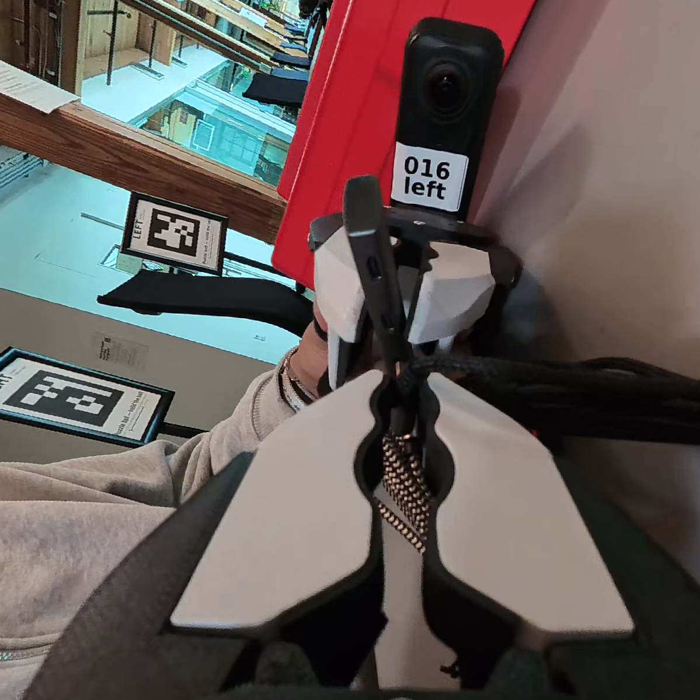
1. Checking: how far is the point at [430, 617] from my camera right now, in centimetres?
I'd estimate 7.1 cm.
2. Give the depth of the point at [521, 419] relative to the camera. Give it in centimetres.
It's 12.9 cm away.
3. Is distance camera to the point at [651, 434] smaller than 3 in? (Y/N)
N
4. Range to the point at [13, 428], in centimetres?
Approximately 457.0 cm.
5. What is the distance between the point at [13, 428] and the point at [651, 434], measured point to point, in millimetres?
The distance is about 5449 mm.
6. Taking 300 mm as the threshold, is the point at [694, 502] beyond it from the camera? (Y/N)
N
